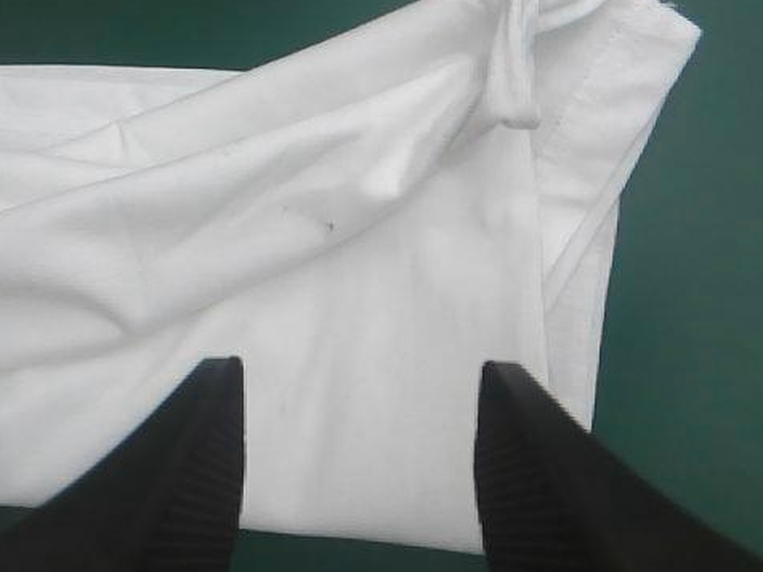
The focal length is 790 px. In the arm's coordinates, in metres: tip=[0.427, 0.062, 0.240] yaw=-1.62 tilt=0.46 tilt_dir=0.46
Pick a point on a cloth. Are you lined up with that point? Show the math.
Cloth: at (372, 213)
Where the gripper would land: (458, 321)
Offset right in the picture: about -0.029 m
Offset up in the picture: about 0.037 m
Picture right, in the arm's axes = (cos(yaw), sin(yaw)) = (cos(-1.62), sin(-1.62)) = (-0.049, -0.999)
Picture up, in the arm's axes = (-sin(yaw), cos(yaw)) = (0.999, -0.049)
Move = offset right * picture right + offset up * picture up = -0.029 * (-0.049, -0.999) + 0.037 * (0.999, -0.049) = (0.038, 0.027) m
New position = tip + move = (0.427, 0.062) + (0.038, 0.027) = (0.465, 0.089) m
Distance to move = sqrt(0.038^2 + 0.027^2) = 0.047 m
Lined up (within 0.02 m)? 0.047 >= 0.02, so no
